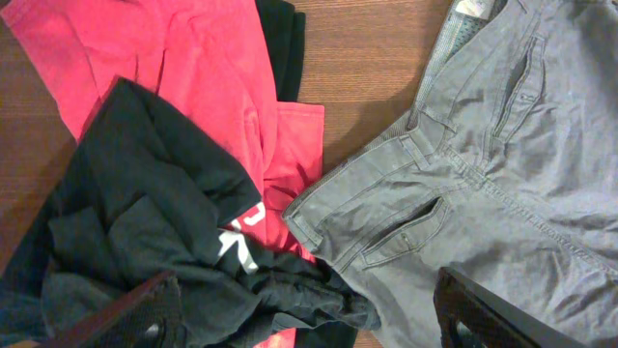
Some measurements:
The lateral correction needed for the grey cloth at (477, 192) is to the right.
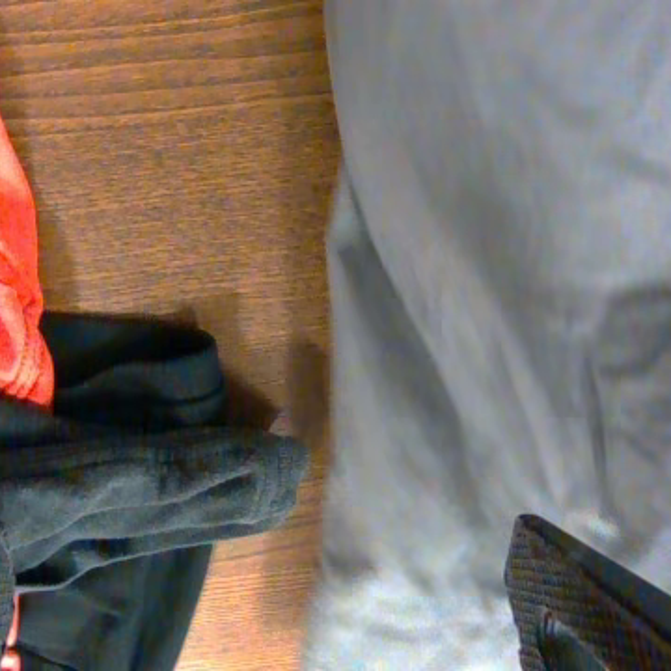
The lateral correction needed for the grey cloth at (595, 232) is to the right.
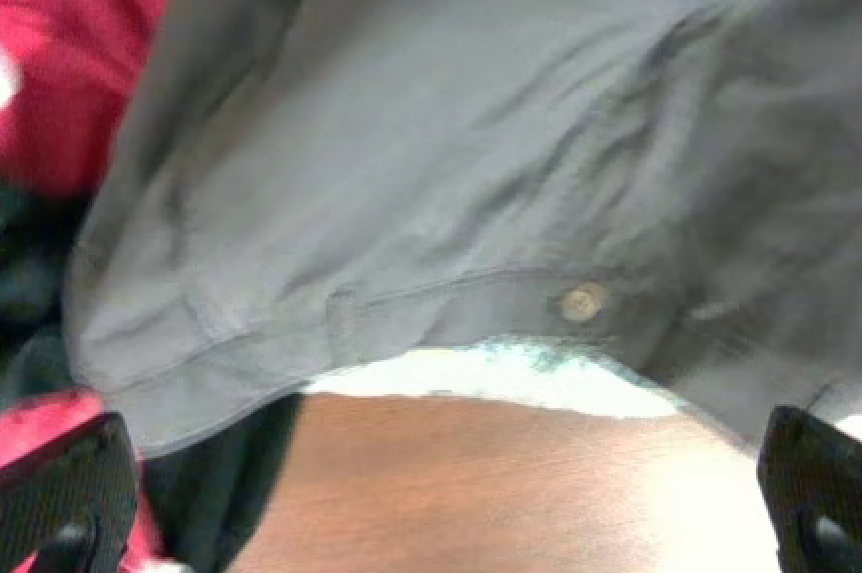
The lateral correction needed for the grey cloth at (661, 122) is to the right.
